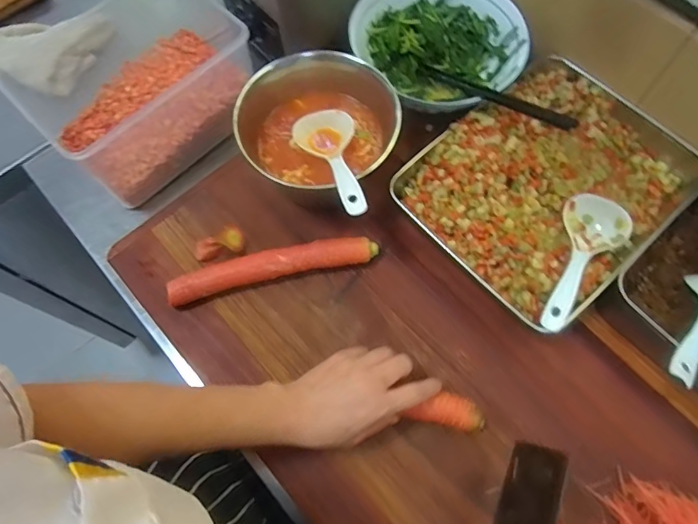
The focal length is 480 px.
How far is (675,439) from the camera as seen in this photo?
484 mm

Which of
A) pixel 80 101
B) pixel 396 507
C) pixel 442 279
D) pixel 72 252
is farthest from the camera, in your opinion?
pixel 72 252

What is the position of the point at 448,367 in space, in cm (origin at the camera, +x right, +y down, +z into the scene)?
(10.4, 11.0, 49.7)

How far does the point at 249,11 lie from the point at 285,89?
12.4 centimetres

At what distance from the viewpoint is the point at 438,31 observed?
57.6cm

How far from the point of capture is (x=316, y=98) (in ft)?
1.787

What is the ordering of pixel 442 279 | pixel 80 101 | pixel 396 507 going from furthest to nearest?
pixel 80 101
pixel 442 279
pixel 396 507

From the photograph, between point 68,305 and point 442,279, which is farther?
point 68,305

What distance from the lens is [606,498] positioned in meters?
0.445

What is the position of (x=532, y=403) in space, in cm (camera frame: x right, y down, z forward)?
(18.1, 14.0, 47.3)

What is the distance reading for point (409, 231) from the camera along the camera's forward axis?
525 millimetres

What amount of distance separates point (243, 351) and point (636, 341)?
0.421 metres

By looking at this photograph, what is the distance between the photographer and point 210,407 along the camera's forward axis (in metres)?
0.376

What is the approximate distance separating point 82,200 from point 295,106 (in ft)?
0.941

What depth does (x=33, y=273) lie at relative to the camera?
767mm

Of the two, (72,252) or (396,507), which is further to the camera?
(72,252)

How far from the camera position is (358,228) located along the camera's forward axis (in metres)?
0.532

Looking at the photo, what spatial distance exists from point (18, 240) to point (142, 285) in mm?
329

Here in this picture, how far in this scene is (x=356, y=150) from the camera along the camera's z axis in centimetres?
52.9

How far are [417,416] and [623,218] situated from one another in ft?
1.014

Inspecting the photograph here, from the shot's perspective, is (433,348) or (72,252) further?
(72,252)

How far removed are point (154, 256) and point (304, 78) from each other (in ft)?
0.855

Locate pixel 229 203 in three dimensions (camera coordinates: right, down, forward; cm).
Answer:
(-14.0, -6.9, 56.0)
